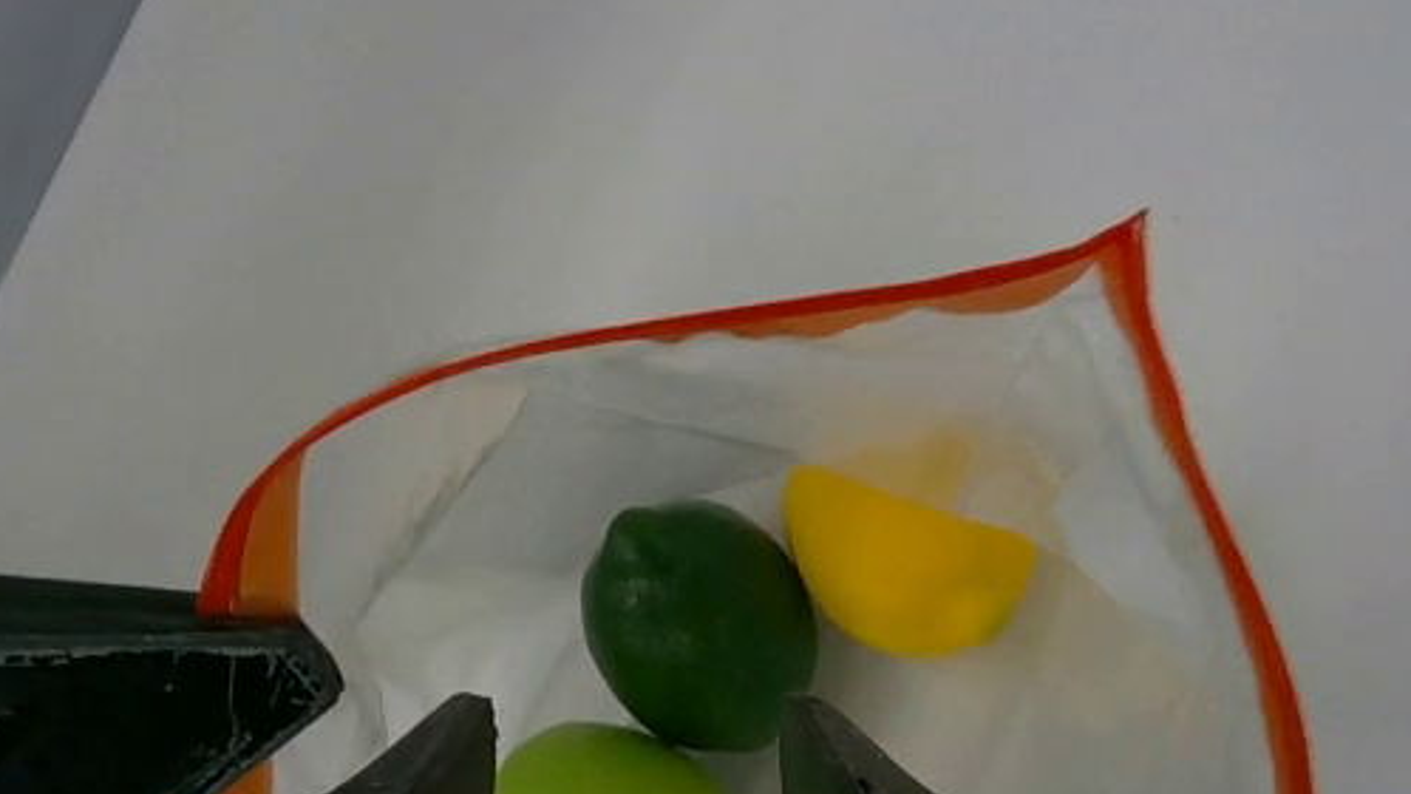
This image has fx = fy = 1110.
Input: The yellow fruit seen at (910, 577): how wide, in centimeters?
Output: 4.1 centimeters
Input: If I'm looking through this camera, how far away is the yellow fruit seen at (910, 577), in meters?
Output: 0.303 meters
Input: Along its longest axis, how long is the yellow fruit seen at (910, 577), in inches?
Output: 2.6 inches
